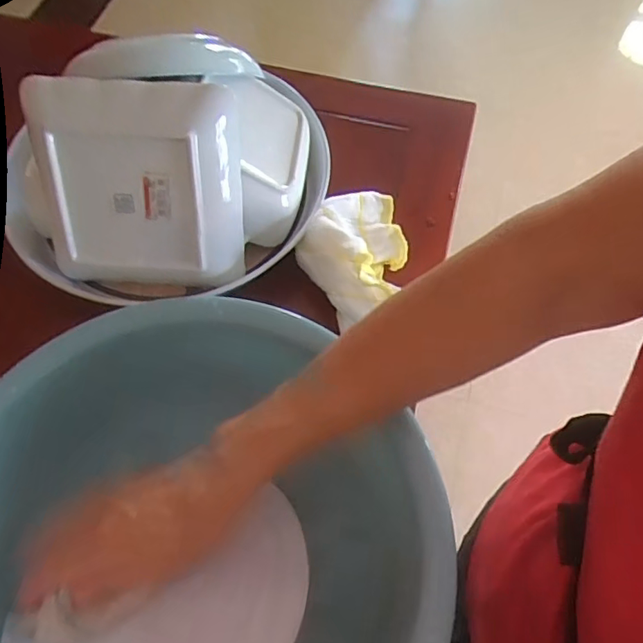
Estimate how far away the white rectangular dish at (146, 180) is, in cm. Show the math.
Edges: (33, 158), (240, 158)
True size: about 17.1 cm
Apparent size = 240 - 33 = 207 px
Focal length: about 550 px
Distance = focal length * true size / apparent size = 550 * 17.1 / 207 = 45.4 cm
